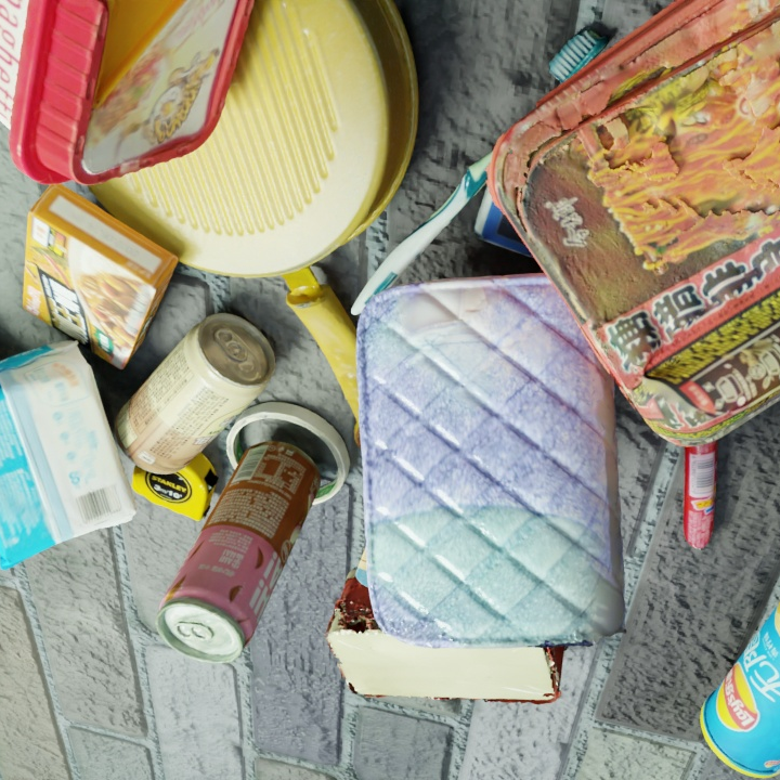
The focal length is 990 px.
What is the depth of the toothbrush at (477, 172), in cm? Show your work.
Opposite edges: (598, 29), (358, 314)
Actual span parallel to the image plane ≈ 19.1 cm
Apparent span = √((598 - 358)² + (314 - 29)²) = 373 px
Depth = focal length × actual span / apparent span = 990 × 19.1 / 373 = 50.7 cm
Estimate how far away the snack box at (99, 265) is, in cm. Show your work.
Opposite edges: (28, 213), (163, 297)
Actual span parallel to the image plane ≈ 9.4 cm
Apparent span = √((163 - 28)² + (297 - 213)²) = 159 px
Depth = focal length × actual span / apparent span = 990 × 9.4 / 159 = 58.5 cm
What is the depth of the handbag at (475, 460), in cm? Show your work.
Opposite edges: (489, 278), (489, 647)
Actual span parallel to the image plane ≈ 19.7 cm
Apparent span = 647 - 278 = 369 px
Depth = focal length × actual span / apparent span = 990 × 19.7 / 369 = 52.9 cm
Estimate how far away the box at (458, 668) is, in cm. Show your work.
Opposite edges: (330, 620), (555, 700)
Actual span parallel to the image plane ≈ 17.6 cm
Apparent span = √((555 - 330)² + (700 - 620)²) = 239 px
Depth = focal length × actual span / apparent span = 990 × 17.6 / 239 = 72.9 cm
